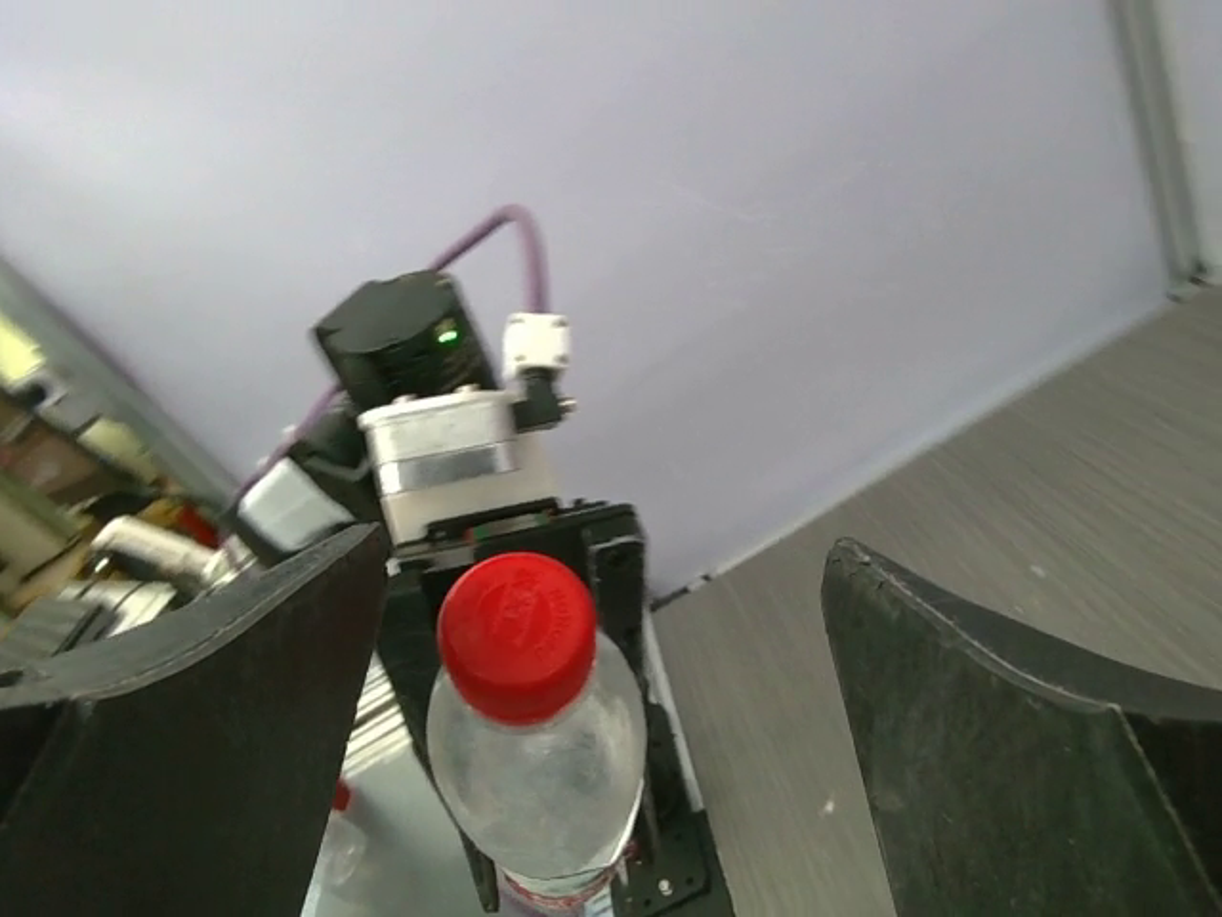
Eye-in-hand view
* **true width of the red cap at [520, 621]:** 30 millimetres.
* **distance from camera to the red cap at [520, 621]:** 144 millimetres.
